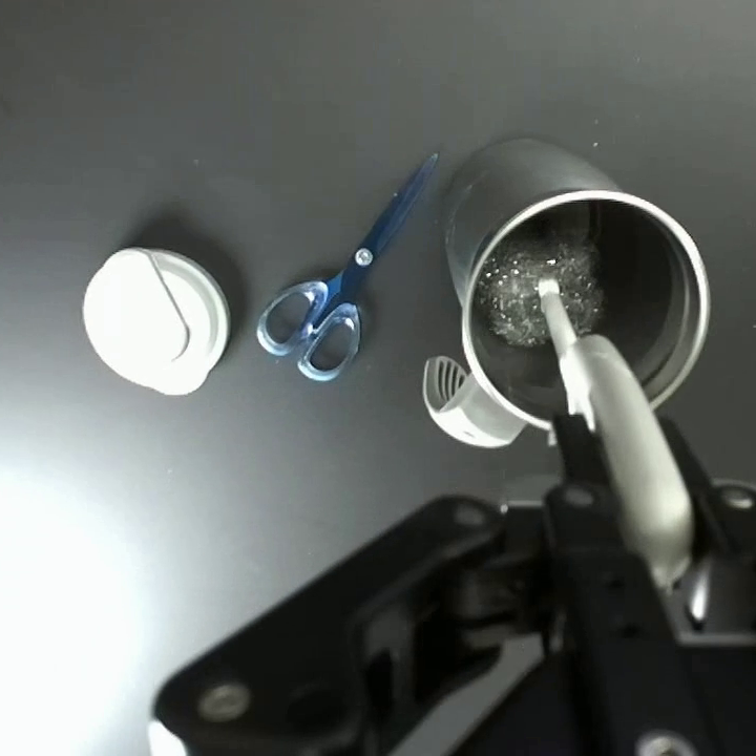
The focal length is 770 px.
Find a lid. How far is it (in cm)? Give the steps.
Pixel: (153, 306)
Edge pixels: (119, 373), (193, 262)
Apparent size = √((193 - 119)² + (373 - 262)²) = 133 px
Real size ≈ 8.7 cm
Depth = focal length · real size / apparent size = 770 · 8.7 / 133 = 50.4 cm
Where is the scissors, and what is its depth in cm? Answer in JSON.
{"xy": [331, 308], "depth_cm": 48.9}
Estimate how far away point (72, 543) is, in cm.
54.9
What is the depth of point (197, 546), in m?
0.553
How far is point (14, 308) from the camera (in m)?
0.486
